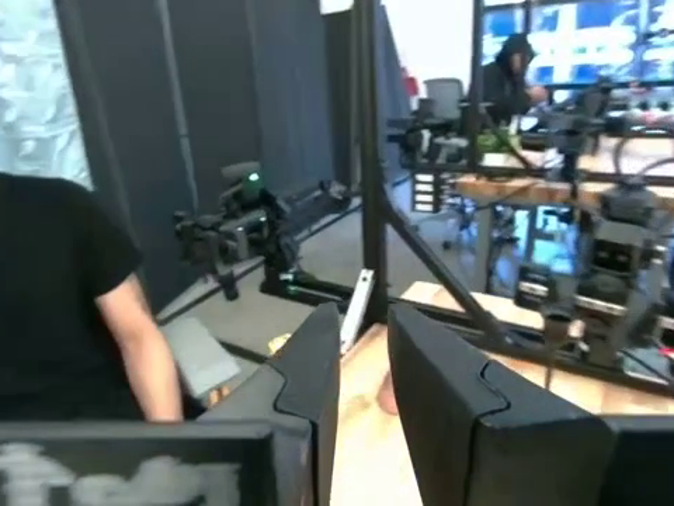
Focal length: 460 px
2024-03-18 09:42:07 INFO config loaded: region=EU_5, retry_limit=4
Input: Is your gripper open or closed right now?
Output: Slightly open
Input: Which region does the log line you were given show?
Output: EU_5
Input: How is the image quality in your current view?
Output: The image is somewhat blurry, with the bright areas near the windows washed out.
Input: How far is it from pixel (27, 146) over to pixel (236, 45) (centimetres)?
Output: Roughly 139 centimetres
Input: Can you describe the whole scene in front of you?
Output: I'm looking past my dark gripper fingers at a wooden work surface with a black metal frame around it, in what looks like a robotics workspace. Several dark robot arms are mounted around the room, and someone in a black short-sleeved top is on the left. Farther back, a person in a dark hood is near bright windows.
Input: Estimate the camera's range to pixel (28, 30). Measure in centimetres.
Output: Roughly 170 centimetres
Input: Which lies at the greater depth: the person located at (9, 267) or pixel (27, 146)?
Output: Pixel (27, 146)
